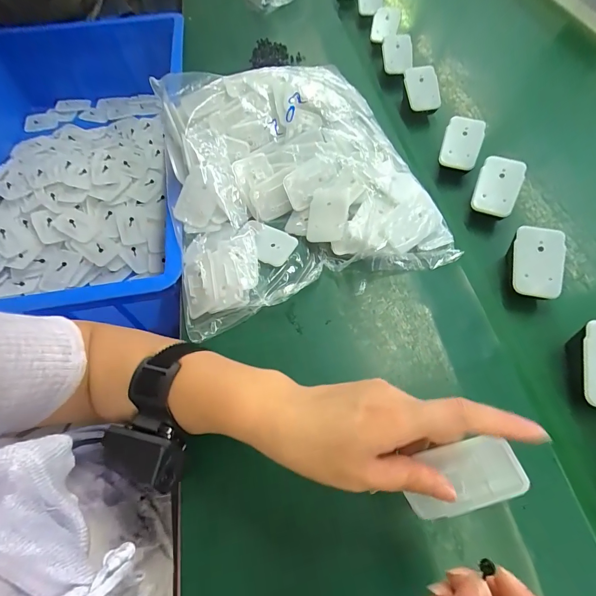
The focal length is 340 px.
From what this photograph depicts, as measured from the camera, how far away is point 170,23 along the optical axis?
547 millimetres

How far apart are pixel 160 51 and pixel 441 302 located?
63.1 cm

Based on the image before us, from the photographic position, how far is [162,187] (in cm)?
57.0

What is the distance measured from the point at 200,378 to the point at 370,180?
0.226 metres

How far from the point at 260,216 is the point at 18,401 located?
269 mm

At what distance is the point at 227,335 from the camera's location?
34.1cm

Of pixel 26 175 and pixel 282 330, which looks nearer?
pixel 282 330

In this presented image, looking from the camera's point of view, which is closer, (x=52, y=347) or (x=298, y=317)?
(x=52, y=347)

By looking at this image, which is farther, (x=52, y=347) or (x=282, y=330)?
(x=282, y=330)

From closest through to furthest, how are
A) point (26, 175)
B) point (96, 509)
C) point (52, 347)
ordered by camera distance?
1. point (52, 347)
2. point (96, 509)
3. point (26, 175)

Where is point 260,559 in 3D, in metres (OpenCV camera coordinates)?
(-0.028, 0.198, 0.261)

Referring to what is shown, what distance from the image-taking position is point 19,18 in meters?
0.593

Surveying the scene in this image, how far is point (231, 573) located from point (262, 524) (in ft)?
0.124

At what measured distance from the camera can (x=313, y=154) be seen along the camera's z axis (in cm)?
37.3

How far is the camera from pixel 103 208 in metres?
0.541

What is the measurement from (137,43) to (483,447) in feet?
2.458

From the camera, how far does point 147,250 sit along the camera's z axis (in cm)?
53.6

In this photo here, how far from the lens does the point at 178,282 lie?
370 mm

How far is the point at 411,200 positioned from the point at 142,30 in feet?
1.680

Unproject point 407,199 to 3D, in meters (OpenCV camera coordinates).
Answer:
(0.113, -0.102, 0.355)

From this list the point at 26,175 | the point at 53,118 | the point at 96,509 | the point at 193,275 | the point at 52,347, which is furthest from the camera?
the point at 53,118

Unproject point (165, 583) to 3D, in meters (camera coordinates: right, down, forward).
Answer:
(-0.107, 0.230, 0.277)

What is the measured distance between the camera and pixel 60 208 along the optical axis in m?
0.533
